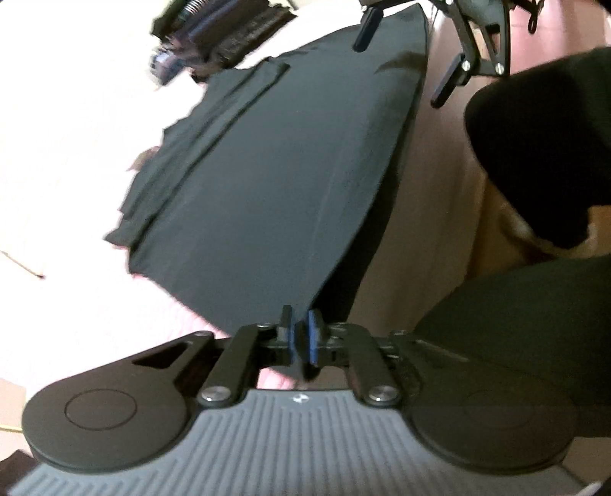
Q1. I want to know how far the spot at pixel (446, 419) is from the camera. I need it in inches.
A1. Approx. 1.9 in.

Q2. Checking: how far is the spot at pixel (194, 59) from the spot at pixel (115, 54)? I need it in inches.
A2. Approx. 56.3 in.

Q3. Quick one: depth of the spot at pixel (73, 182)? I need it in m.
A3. Approx. 1.369 m.

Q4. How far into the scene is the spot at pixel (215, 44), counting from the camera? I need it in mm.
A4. Approx. 638 mm.

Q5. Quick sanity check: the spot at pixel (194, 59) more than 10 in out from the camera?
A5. Yes.

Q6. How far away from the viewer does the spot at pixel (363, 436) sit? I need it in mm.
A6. Approx. 49 mm.

